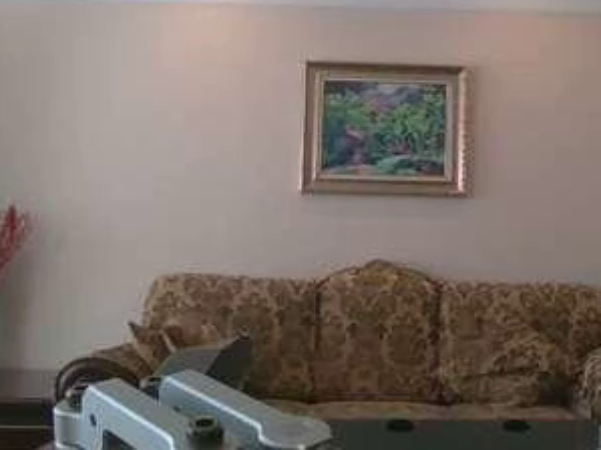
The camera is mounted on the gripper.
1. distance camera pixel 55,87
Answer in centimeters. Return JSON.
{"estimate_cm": 384.2}
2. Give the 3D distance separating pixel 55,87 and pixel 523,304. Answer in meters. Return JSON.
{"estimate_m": 2.385}
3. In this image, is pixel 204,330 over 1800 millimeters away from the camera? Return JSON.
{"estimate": true}
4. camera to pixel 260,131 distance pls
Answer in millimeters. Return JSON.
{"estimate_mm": 3747}
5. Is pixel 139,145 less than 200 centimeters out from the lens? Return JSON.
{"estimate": false}
